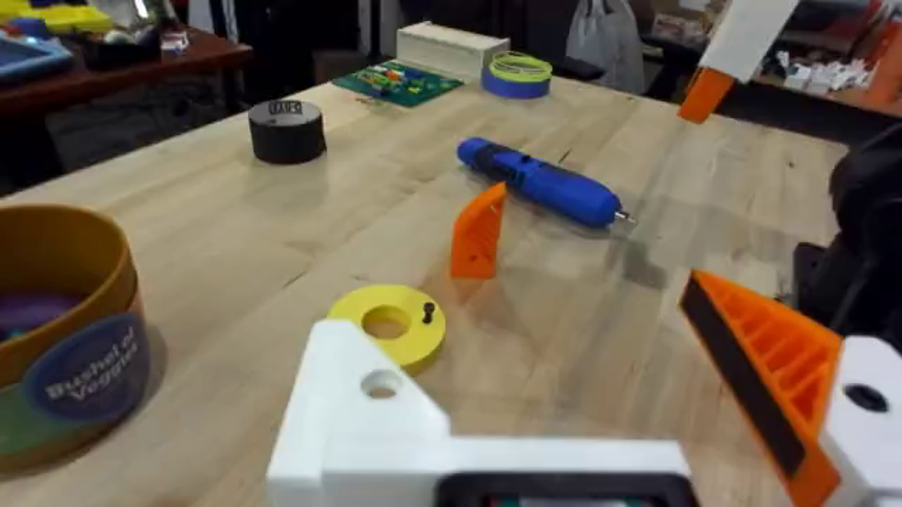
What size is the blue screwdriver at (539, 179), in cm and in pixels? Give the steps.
Physical span ~ 21.6 cm
Endpoints: (461, 144), (632, 222)
Span in pixels = sqrt((632 - 461)**2 + (222 - 144)**2) = 188 px
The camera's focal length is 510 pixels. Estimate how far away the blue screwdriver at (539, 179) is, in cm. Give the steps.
Distance from the camera = focal length * physical span / span in pixels = 510 * 21.6 / 188 = 58.6 cm
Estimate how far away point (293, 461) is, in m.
0.115
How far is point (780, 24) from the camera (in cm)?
29.5
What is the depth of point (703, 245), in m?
0.531
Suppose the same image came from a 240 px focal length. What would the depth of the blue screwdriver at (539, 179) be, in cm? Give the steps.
Distance from the camera = focal length * physical span / span in pixels = 240 * 21.6 / 188 = 27.6 cm
